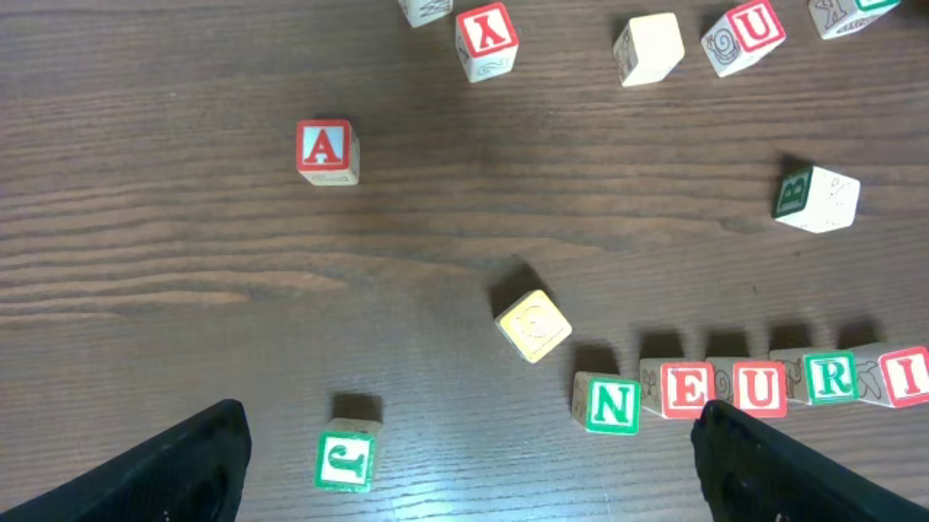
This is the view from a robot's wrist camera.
(1) Estimate the yellow cube located at [533, 325]'s real width, not how big it looks in the image. Roughly is fine.
Solution: Just about 32mm.
(2) What's the 3D distance the yellow cube located at [533, 325] to the green-lettered cube located at [346, 460]? Roughly is fine.
Solution: Around 123mm.
(3) How far does the camera sit from the green-lettered cube located at [346, 460]? Roughly is fine.
Solution: 248mm from the camera.
